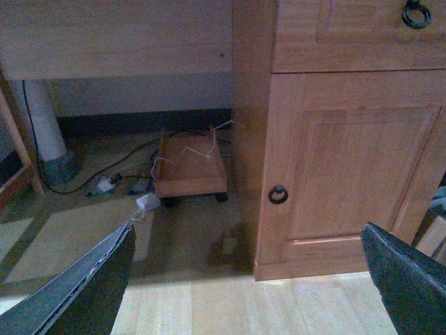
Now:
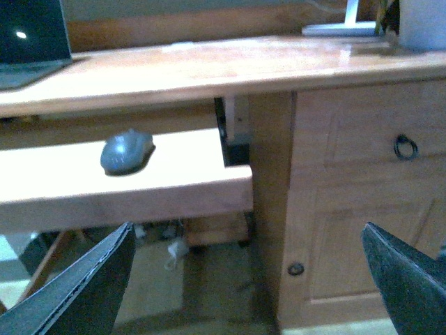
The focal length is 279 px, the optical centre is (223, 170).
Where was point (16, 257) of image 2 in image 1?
out of view
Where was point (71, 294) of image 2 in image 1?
on the gripper
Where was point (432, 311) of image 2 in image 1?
on the gripper
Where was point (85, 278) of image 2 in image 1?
on the gripper
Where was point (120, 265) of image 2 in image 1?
on the gripper
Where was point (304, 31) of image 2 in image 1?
hidden
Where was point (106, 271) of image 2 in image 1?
on the gripper
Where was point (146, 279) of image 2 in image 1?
hidden
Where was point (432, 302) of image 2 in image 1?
on the gripper
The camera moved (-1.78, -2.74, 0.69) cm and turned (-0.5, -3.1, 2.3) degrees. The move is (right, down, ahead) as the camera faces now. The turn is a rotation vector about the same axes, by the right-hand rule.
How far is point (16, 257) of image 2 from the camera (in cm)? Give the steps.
Same point in image 1: out of view, so can't triangulate
Depth by eye ≈ 98.4 cm
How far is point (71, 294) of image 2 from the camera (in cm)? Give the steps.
Same point in image 1: it moves with the camera, so can't triangulate
Depth by eye ≈ 6.5 cm
